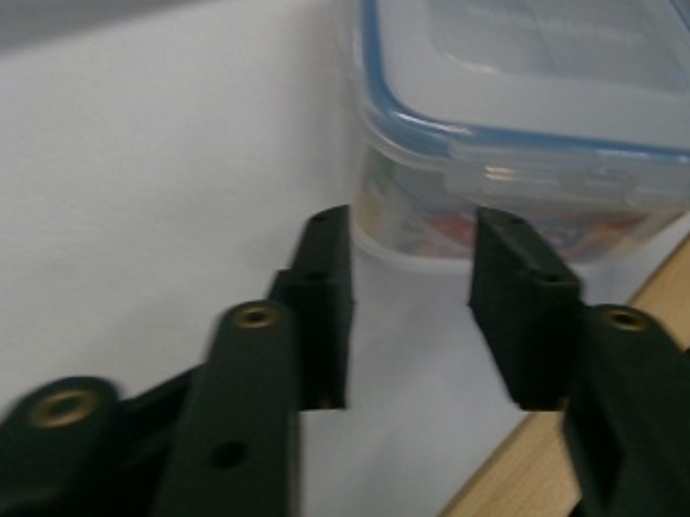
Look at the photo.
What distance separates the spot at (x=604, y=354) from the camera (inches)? I'd estimate 2.6 inches.
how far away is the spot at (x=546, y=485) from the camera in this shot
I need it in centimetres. 13.7 centimetres from the camera.
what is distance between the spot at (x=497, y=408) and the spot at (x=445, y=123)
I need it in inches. That's roughly 3.5 inches.
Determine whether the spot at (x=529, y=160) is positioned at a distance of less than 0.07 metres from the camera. No.
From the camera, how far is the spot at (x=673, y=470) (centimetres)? That's 4.7 centimetres.
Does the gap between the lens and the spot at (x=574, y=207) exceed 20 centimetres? No.
